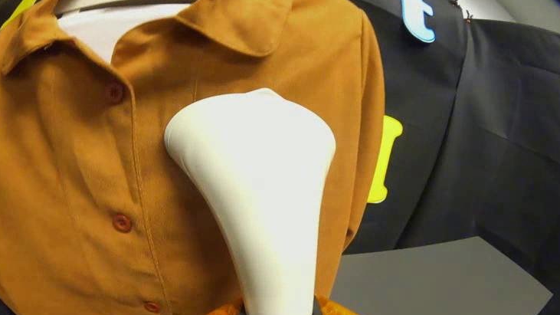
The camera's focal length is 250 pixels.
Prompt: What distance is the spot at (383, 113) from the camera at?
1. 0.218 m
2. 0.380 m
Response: 1. 0.218 m

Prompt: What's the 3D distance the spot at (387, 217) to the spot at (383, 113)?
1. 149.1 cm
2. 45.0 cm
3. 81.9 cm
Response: 3. 81.9 cm

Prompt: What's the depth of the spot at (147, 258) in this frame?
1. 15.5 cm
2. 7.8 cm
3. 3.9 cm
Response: 1. 15.5 cm

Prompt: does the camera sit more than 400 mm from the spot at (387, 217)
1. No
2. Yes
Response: 2. Yes

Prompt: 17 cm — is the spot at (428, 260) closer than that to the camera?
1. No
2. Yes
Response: 1. No

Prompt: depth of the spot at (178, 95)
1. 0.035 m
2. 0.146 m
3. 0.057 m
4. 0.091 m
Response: 2. 0.146 m

